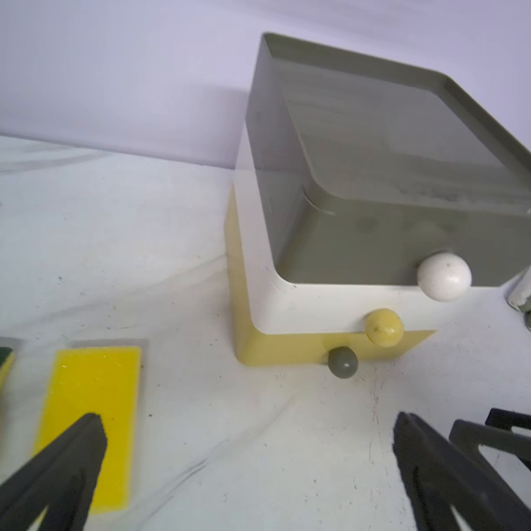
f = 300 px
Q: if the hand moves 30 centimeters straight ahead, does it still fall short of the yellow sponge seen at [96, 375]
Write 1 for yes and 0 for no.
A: 0
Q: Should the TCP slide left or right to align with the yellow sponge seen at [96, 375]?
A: Left.
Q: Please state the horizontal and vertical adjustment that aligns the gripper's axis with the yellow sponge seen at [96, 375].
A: 13.4 centimeters to the left, 11.0 centimeters down.
